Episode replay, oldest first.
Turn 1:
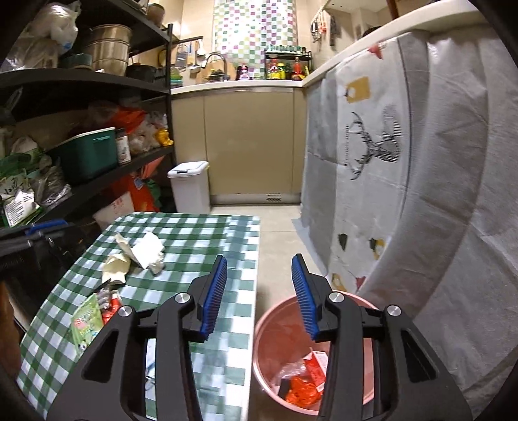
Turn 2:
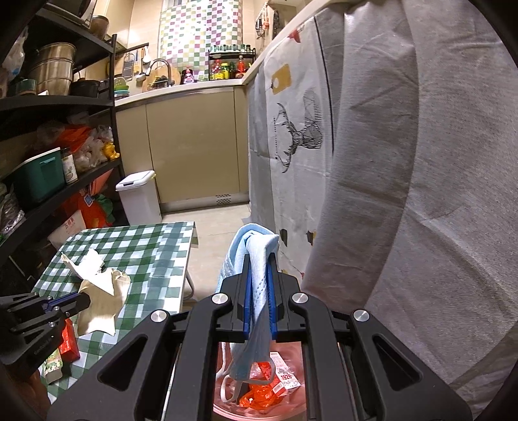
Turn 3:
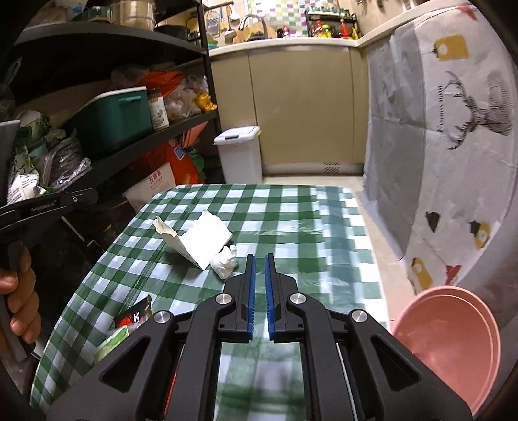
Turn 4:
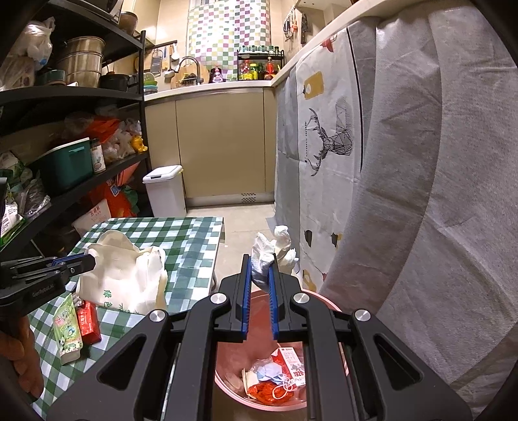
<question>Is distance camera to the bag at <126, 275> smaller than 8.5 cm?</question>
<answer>no</answer>
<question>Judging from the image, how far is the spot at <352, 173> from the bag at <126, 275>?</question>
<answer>41.2 cm</answer>
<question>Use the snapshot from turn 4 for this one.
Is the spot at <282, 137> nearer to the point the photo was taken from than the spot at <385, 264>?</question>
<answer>no</answer>
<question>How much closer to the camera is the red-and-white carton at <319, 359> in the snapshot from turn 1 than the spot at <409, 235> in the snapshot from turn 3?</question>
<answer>15.9 cm</answer>
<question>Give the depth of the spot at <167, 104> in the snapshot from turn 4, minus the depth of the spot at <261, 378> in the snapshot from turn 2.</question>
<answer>65.9 cm</answer>
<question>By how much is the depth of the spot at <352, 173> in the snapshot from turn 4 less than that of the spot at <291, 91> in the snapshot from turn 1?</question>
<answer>67.8 cm</answer>
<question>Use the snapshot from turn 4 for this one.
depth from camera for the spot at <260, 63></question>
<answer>134.2 cm</answer>
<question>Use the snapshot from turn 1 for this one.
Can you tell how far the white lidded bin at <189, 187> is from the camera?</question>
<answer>103.8 cm</answer>
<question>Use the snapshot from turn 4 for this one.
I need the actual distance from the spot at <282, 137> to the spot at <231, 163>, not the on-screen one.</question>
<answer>44.9 cm</answer>
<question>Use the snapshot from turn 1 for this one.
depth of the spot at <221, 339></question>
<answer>24.0 cm</answer>
